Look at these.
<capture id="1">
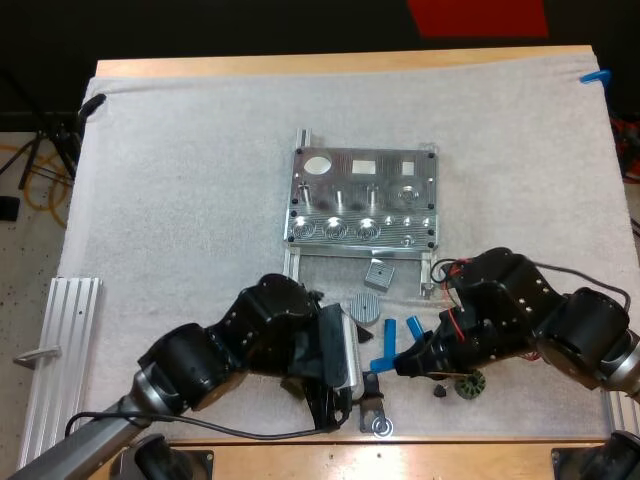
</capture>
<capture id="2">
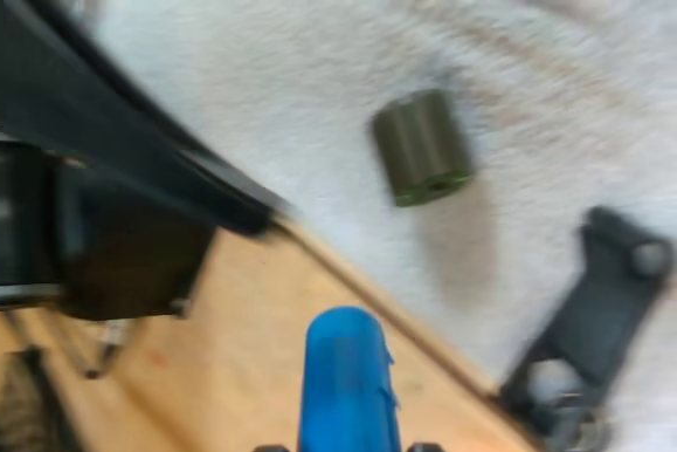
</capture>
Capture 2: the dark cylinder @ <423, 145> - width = 3.8 centimetres
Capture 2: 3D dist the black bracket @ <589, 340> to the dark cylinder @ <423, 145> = 10.9 centimetres
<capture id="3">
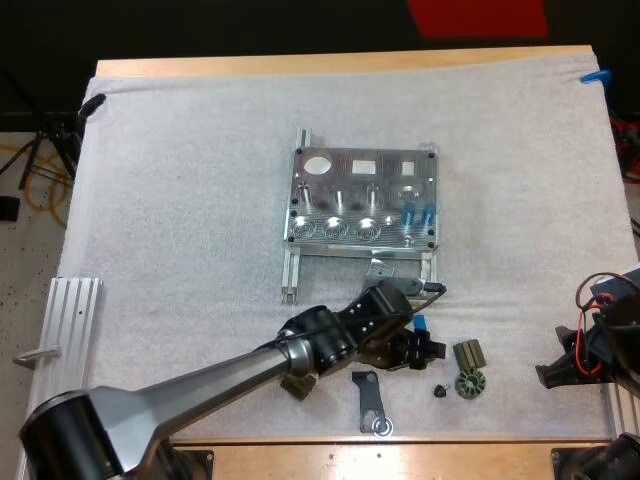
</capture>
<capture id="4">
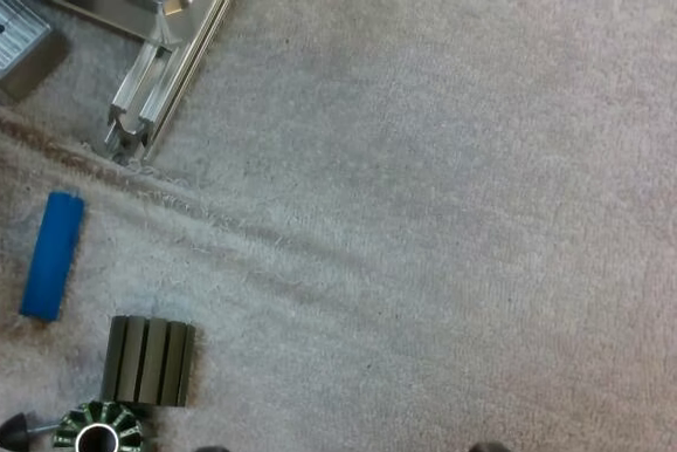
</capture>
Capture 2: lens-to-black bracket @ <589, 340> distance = 28.7 centimetres
